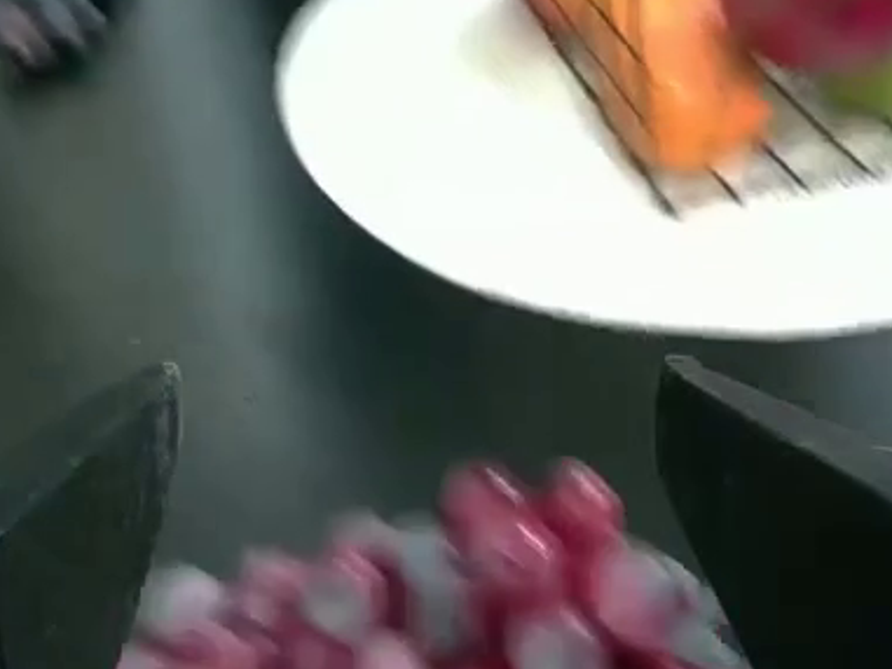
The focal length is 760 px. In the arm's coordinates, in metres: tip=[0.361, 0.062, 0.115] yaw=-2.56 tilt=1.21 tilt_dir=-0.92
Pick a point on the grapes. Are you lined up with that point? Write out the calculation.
Grapes: pixel (490, 597)
Where the gripper would land if lowered straight down: (475, 598)
Offset right in the image ≈ 0.002 m
Offset up in the image ≈ 0.000 m
Image right, in the arm's axes = (cos(yaw), sin(yaw)) = (cos(-2.56), sin(-2.56)) = (-0.836, -0.549)
Image up, in the arm's axes = (-sin(yaw), cos(yaw)) = (0.549, -0.836)
Move = offset right * image right + offset up * image up = 0.002 * (-0.836, -0.549) + 0.000 * (0.549, -0.836) = (-0.002, -0.001) m
Goal = tip + move = (0.361, 0.062) + (-0.002, -0.001) = (0.359, 0.061) m
Length of the move = sqrt((-0.002)^2 + (-0.001)^2) = 0.002 m
Lined up (within 0.02 m)? 0.002 < 0.02, so yes
